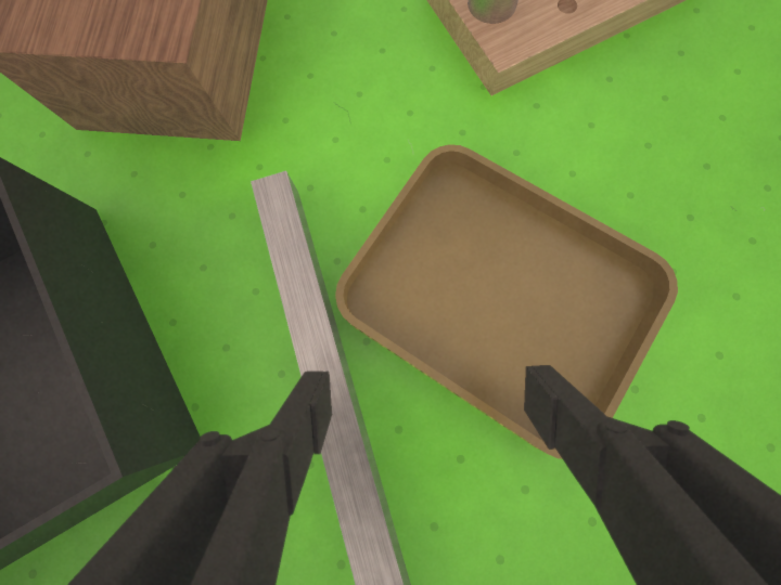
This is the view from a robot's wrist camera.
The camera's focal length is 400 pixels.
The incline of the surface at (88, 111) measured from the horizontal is 90°.
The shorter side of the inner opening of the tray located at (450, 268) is 10.6 centimeters.
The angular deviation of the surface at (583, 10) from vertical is 89°.
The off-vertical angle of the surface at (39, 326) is 90°.
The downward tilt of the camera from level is 78°.
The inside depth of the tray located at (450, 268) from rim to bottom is 1.3 centimeters.
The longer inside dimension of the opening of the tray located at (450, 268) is 13.8 centimeters.
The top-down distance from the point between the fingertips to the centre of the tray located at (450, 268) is 6.4 centimeters.
